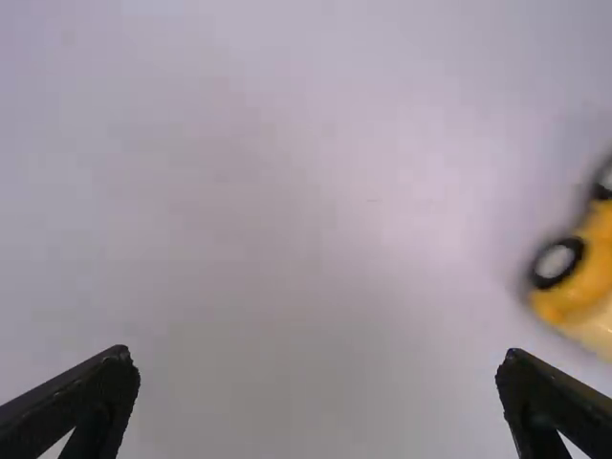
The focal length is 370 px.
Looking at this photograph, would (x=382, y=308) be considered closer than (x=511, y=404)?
No

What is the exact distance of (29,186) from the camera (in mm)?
193

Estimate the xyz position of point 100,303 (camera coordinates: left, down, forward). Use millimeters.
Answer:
(111, 37, 193)

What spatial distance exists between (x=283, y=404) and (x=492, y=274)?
0.403 feet

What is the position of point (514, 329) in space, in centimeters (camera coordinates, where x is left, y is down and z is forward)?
(-9.9, 4.7, 18.2)

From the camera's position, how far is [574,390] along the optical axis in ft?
0.229

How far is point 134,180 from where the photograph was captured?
0.623 ft

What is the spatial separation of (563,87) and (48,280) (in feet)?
0.907

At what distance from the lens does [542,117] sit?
17.8cm

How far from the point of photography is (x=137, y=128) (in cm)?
18.9

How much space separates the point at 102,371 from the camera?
8.0cm

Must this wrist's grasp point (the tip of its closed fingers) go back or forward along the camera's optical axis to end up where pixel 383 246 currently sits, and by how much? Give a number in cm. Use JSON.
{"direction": "forward", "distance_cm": 8.9}

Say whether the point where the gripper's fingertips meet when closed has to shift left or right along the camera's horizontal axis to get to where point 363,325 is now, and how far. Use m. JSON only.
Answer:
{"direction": "right", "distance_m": 0.024}

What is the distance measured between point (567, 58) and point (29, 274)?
0.956 feet

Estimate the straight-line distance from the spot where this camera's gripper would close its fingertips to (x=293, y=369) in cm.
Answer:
10.1

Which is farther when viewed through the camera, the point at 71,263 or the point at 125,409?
the point at 71,263

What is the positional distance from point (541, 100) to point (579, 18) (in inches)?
1.63

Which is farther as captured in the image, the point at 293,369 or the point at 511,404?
the point at 293,369

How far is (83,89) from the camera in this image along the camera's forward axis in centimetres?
19.0

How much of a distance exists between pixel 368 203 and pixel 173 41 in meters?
0.127

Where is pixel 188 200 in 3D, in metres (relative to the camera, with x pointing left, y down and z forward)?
(0.063, -0.017, 0.189)

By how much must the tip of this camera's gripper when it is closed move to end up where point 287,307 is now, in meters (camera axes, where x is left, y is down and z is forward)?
(0.014, 0.003, 0.093)

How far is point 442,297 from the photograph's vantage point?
0.601 feet

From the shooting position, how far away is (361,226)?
18.4cm

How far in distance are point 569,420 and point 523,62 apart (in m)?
0.167
